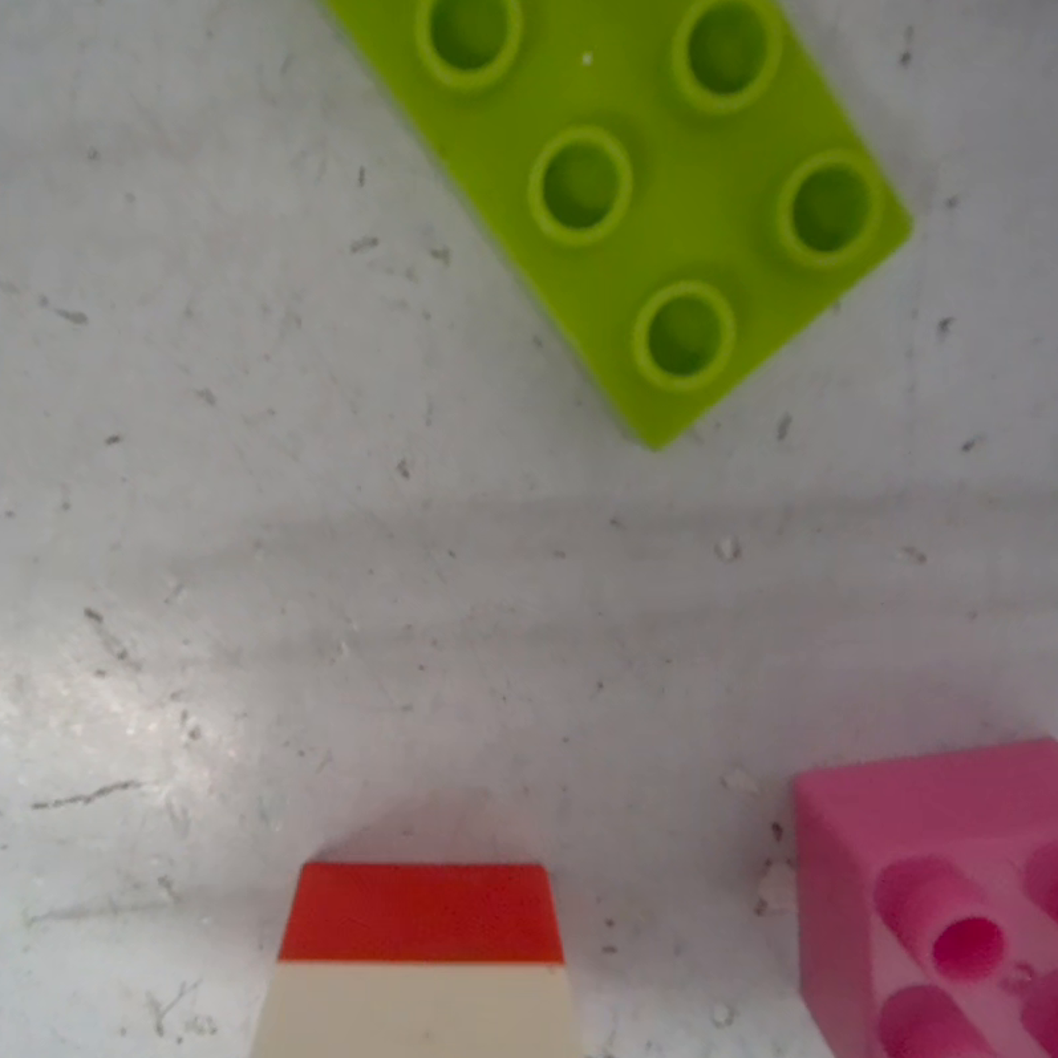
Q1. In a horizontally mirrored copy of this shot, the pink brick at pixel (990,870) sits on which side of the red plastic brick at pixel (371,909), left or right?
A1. left

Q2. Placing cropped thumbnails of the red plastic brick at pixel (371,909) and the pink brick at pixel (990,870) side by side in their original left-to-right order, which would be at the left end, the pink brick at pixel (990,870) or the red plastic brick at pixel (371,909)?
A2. the red plastic brick

